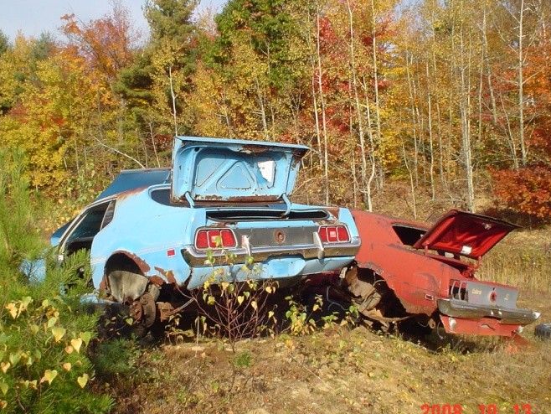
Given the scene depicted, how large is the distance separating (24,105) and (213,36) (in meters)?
11.9

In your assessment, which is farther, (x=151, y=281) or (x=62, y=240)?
(x=62, y=240)

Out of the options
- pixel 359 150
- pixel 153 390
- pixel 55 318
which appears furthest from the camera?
pixel 359 150

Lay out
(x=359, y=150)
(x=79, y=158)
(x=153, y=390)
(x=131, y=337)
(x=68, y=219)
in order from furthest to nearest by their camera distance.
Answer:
(x=79, y=158) > (x=359, y=150) > (x=68, y=219) > (x=131, y=337) > (x=153, y=390)

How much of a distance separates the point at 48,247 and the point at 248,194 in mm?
3164

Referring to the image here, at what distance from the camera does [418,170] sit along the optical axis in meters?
28.6

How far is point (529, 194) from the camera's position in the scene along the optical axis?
20186mm

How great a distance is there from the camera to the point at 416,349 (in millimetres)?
6937

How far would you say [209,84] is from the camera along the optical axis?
24.3 m

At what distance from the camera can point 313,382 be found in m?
5.48

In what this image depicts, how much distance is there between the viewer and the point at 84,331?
3533mm

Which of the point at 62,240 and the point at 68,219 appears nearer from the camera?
the point at 62,240

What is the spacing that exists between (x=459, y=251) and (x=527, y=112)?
18.3m

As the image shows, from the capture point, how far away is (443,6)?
22.0 meters

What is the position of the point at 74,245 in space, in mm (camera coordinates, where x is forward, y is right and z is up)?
(7784, -2636, -512)

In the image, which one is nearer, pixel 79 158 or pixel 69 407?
pixel 69 407

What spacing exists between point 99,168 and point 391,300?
23046 millimetres

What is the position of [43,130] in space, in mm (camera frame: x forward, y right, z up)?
(32480, -12705, 4205)

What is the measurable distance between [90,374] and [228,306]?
1684 millimetres

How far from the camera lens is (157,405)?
4593 mm

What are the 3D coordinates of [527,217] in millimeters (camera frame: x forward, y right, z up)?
(21638, 8974, -374)

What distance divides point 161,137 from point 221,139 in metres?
26.3

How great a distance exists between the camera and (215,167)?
6.30m
